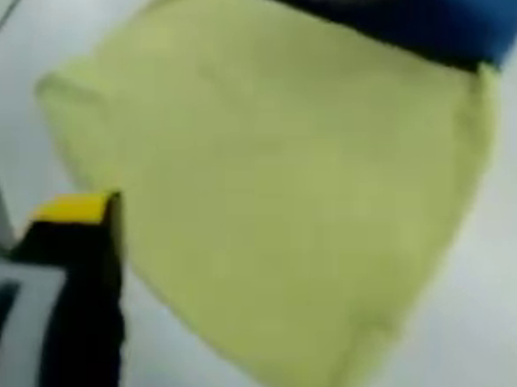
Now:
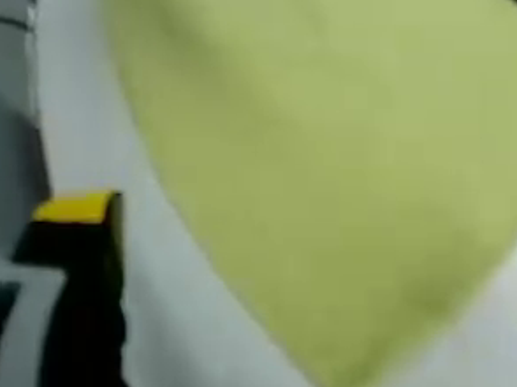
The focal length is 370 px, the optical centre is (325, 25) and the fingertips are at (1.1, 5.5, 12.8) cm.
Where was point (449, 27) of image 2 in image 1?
[345, 86]
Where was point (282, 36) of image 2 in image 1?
[204, 120]
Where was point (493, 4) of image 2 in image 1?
[384, 56]
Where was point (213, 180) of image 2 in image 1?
[168, 249]
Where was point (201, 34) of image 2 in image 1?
[136, 127]
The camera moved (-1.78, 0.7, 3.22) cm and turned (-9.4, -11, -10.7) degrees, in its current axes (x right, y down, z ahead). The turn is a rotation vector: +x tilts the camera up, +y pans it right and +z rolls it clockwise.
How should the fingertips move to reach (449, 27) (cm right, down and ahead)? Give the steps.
Same point in image 1: (345, 86)
Lens distortion: too large to triangulate
Depth by eye ≈ 22.0 cm
Right of the camera ≈ 7.7 cm
Down from the camera ≈ 0.1 cm
Offset = (right, down, depth) - fingertips = (7.7, 0.1, 22.0) - (1.1, 5.5, 12.8) = (6.6, -5.4, 9.2) cm
Would the fingertips close on that exact spot? no
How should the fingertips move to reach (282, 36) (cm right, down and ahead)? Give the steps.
Same point in image 1: (204, 120)
Lens distortion: too large to triangulate
Depth by eye ≈ 22.8 cm
Right of the camera = (x - centre x) · depth / focal length = (282 - 325) · 22.8 / 370 = -2.6 cm
Down from the camera = (y - centre y) · depth / focal length = (36 - 25) · 22.8 / 370 = 0.7 cm
Offset = (right, down, depth) - fingertips = (-2.6, 0.7, 22.8) - (1.1, 5.5, 12.8) = (-3.7, -4.8, 10.0) cm
Would the fingertips close on that exact spot? no
